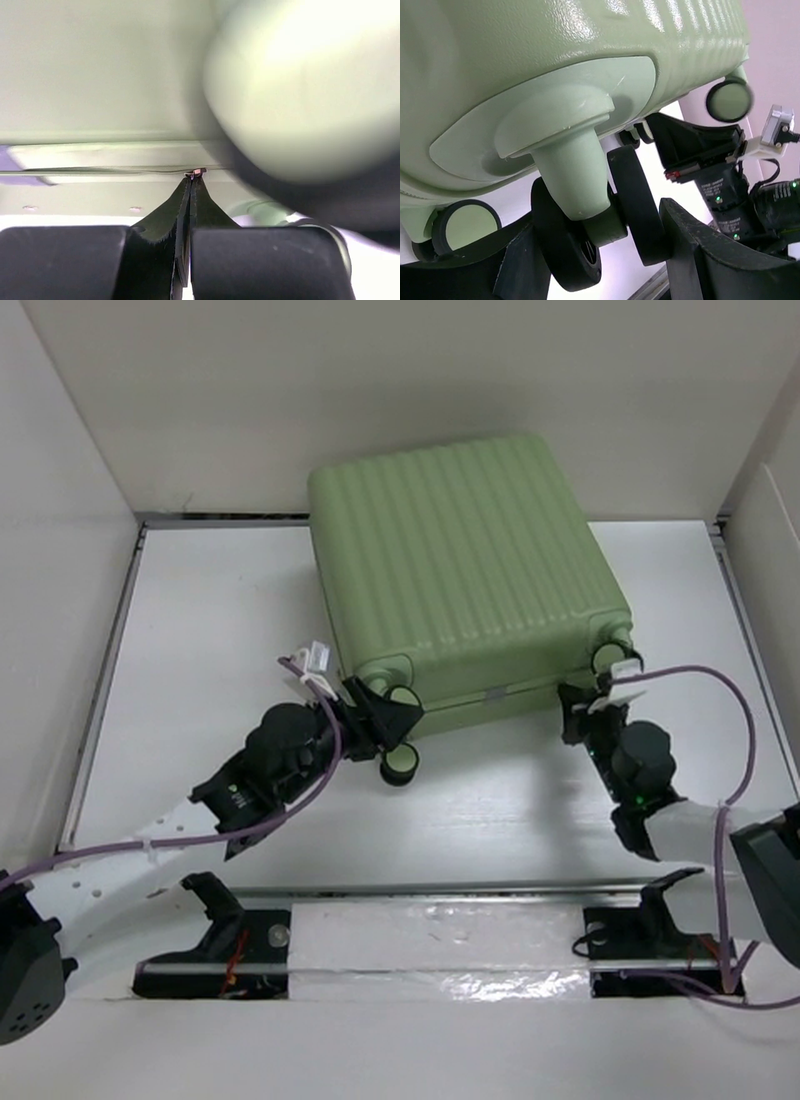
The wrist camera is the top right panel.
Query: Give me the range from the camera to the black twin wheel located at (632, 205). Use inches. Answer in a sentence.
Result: The black twin wheel located at (632, 205) has a depth from the camera of 4.5 inches.
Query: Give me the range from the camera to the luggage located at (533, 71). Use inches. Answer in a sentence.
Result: The luggage located at (533, 71) has a depth from the camera of 3.5 inches.
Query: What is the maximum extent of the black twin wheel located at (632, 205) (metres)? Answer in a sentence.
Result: Measured end to end, the black twin wheel located at (632, 205) is approximately 0.052 metres.
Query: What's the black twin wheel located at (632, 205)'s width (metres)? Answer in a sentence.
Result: The physical width of the black twin wheel located at (632, 205) comes out to 0.014 metres.
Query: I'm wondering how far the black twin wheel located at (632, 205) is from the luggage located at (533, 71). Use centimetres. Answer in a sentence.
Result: A straight line from the luggage located at (533, 71) to the black twin wheel located at (632, 205) would be 6.2 centimetres long.
